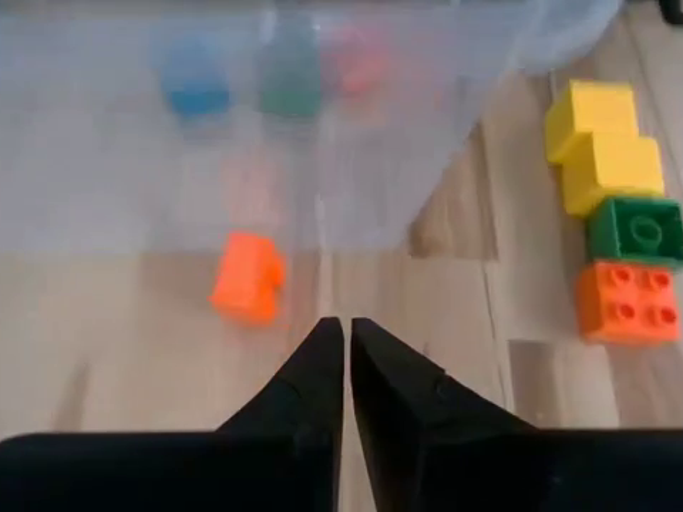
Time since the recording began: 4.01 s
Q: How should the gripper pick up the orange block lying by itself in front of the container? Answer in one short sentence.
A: Line the jaws up with two opposite sides of it, then close them gently and lift.
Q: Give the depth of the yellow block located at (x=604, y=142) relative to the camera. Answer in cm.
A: 22.9
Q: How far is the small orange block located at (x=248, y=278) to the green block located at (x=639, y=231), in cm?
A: 18.0
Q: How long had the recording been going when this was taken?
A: 4.01 s
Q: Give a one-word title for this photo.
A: Blocks
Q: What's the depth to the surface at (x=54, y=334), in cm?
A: 20.9
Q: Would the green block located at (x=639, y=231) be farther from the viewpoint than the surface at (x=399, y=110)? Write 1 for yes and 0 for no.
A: 0
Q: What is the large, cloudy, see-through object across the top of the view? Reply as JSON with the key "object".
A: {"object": "plastic bin"}
